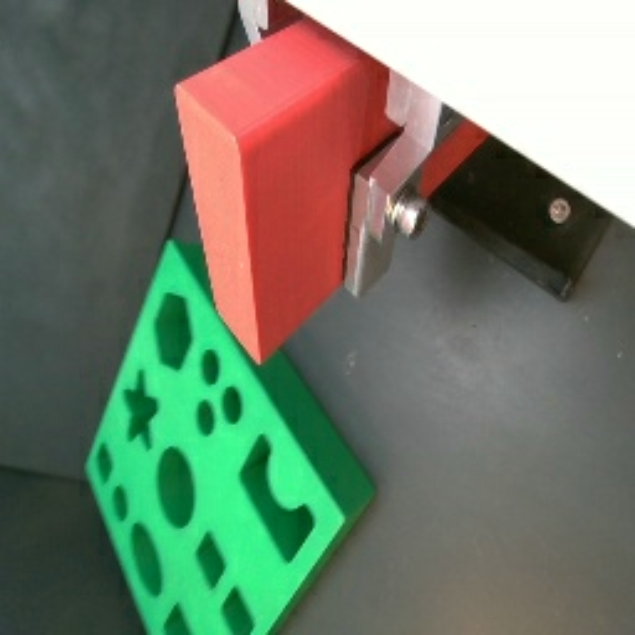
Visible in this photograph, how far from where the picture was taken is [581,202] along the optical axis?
0.689 feet

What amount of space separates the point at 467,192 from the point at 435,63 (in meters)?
0.184

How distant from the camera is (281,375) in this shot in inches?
12.08

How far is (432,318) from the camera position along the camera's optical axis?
263 millimetres

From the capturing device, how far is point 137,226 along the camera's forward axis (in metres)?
0.402

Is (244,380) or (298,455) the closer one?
(298,455)

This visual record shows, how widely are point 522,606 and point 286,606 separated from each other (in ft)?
0.501

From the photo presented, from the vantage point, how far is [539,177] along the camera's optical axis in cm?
22.1

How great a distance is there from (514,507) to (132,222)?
38.5 cm

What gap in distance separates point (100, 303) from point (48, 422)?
5.41 inches

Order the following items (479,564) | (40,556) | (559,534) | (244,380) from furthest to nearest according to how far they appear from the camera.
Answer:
1. (40,556)
2. (244,380)
3. (479,564)
4. (559,534)

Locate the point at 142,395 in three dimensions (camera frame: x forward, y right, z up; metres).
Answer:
(0.393, -0.170, -0.058)

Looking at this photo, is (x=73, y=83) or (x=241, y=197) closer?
(x=241, y=197)

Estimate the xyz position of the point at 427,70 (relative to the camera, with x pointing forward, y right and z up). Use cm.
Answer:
(7.8, 2.4, 3.8)

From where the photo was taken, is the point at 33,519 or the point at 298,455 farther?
the point at 33,519

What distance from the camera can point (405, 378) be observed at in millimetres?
274

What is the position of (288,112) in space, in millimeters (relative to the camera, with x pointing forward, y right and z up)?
(95, -5, 38)

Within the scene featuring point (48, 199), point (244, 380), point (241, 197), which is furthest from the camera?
point (48, 199)

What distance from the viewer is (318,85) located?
0.099 m

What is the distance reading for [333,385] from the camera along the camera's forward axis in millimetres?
306

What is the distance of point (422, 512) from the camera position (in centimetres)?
26.6

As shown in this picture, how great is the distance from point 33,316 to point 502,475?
45.8cm
